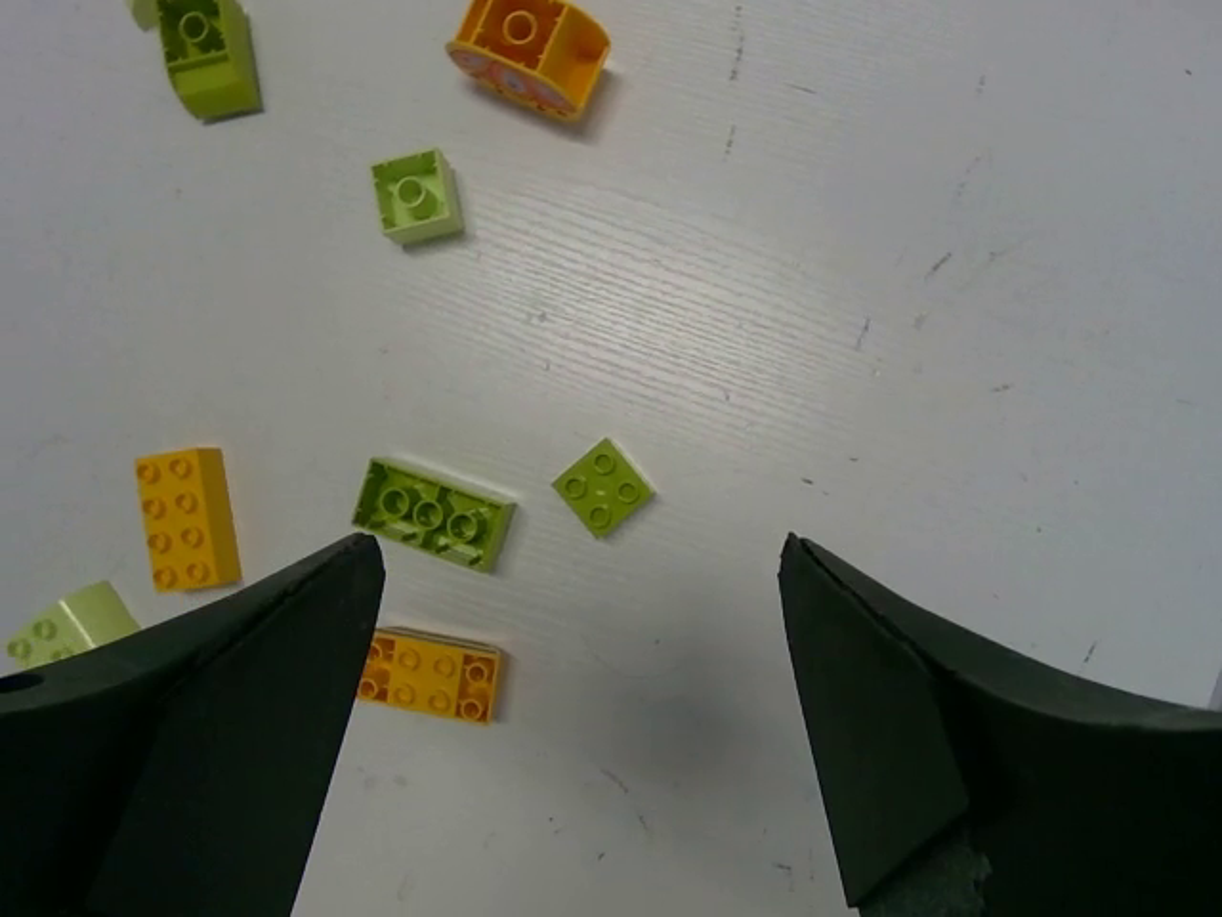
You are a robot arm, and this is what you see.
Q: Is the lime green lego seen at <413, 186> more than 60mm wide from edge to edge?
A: no
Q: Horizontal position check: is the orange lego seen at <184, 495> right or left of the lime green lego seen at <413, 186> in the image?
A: left
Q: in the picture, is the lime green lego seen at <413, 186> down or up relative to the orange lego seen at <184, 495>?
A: up
